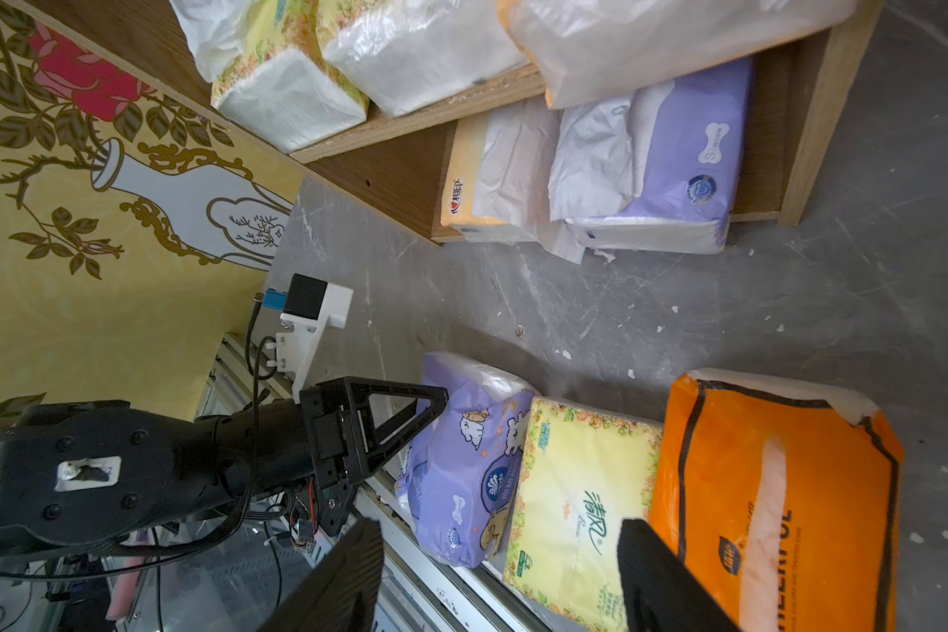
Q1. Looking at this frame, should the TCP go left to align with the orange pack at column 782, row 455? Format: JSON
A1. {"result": false}

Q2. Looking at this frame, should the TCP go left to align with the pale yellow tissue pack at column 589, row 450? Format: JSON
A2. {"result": false}

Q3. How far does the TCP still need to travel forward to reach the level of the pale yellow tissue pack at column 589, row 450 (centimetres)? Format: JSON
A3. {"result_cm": 11.9}

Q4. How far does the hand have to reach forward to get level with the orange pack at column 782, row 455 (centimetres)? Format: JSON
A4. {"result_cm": 6.7}

